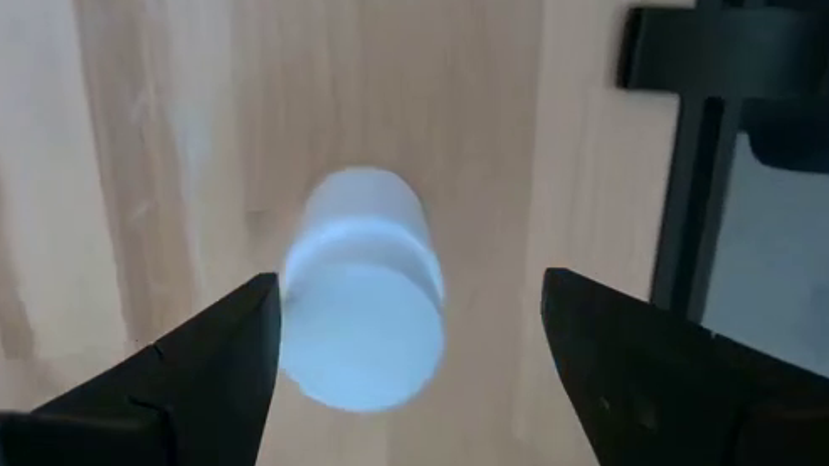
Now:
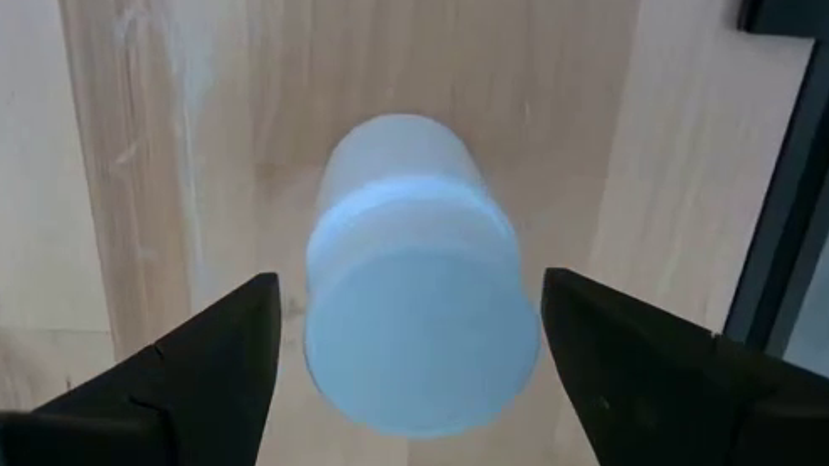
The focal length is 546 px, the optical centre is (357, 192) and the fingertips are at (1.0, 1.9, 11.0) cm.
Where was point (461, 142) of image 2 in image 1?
[409, 185]
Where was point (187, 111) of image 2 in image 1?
[189, 174]
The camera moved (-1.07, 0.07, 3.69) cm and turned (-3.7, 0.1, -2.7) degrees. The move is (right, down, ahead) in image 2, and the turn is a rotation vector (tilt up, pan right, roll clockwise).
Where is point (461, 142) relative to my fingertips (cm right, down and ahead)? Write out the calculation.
Same point in image 1: (409, 185)
Lens distortion: small
With the camera's turn undone = (409, 185) rotated by (3.7, -0.1, 2.7) degrees = (409, 152)
Parallax in x = 409 - 461 = -52 px
Pixels from centre = 409 - 357 = 52 px
Depth = (focal length · move right - pixels from centre · move ahead) / parallax = (546 · (-1.07) - 52 · 3.69) / (-52) = (-584.22 - 191.88) / (-52) = -776.1 / (-52) = 14.9 cm
Right of the camera = (x - centre x) · depth / focal length = (461 - 357) · 14.9 / 546 = 2.8 cm
Down from the camera = (y - centre y) · depth / focal length = (142 - 192) · 14.9 / 546 = -1.4 cm
From the fingertips = (right, down, depth) - fingertips = (2.8, -1.4, 14.9) - (1.0, 1.9, 11.0) = (1.8, -3.3, 3.9) cm
Between the fingers? no
